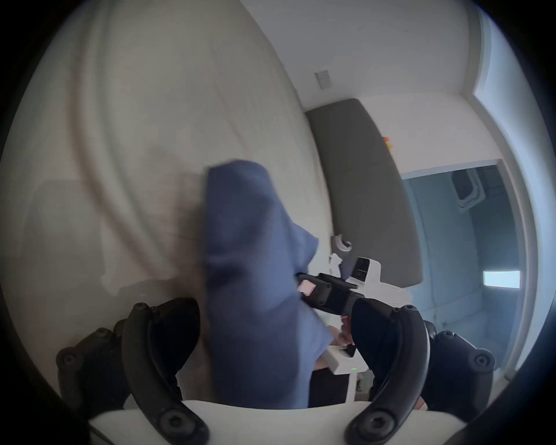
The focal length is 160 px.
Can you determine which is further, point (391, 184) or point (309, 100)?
point (309, 100)

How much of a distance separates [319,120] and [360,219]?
85.8 cm

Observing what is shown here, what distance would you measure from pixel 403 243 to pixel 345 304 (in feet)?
2.56

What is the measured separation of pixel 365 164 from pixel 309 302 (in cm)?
98.4

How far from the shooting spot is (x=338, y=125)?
41.15 inches

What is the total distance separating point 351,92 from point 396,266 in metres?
1.37

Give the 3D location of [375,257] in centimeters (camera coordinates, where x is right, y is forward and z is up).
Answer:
(52.0, 77.2, -18.2)

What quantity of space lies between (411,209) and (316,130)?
0.87 meters

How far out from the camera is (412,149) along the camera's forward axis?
825 mm

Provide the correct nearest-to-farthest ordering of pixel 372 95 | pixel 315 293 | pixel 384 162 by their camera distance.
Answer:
1. pixel 315 293
2. pixel 384 162
3. pixel 372 95

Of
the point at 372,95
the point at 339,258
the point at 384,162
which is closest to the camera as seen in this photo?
the point at 339,258

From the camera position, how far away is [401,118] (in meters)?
0.88

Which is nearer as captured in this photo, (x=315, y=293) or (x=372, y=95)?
(x=315, y=293)

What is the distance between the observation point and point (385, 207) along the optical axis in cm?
79.9

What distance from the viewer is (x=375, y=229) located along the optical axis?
804mm

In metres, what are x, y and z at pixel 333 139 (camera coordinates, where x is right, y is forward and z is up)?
(0.393, 1.038, 0.596)

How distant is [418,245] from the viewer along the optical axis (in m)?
0.69

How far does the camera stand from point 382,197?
818 millimetres

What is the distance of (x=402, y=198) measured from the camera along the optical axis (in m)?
0.76

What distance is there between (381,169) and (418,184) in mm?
5298

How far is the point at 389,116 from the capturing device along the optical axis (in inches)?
36.69

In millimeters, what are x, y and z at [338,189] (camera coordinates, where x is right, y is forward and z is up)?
(368, 946, 205)

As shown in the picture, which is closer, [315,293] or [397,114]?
[315,293]
